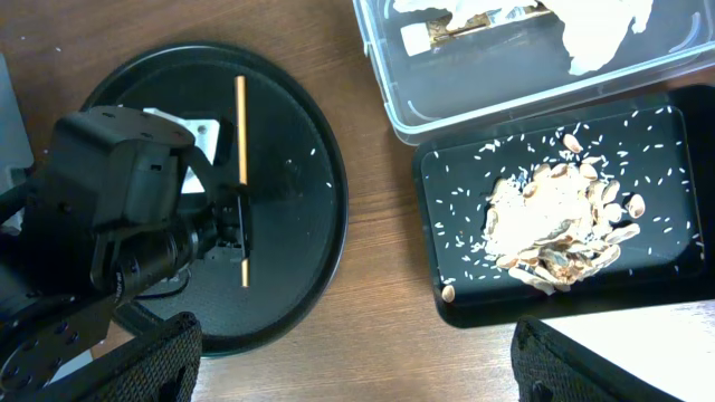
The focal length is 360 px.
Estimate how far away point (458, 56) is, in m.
0.37
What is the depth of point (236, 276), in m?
0.43
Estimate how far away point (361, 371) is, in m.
0.41
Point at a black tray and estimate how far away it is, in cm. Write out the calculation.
Position in the image: (661, 275)
Edge pixels: (561, 113), (585, 313)
Size in the image = √((585 - 561)² + (313 - 113)²) = 201 px
Real size ≈ 19.5 cm
Distance = focal length · real size / size in the image = 360 · 19.5 / 201 = 34.9 cm
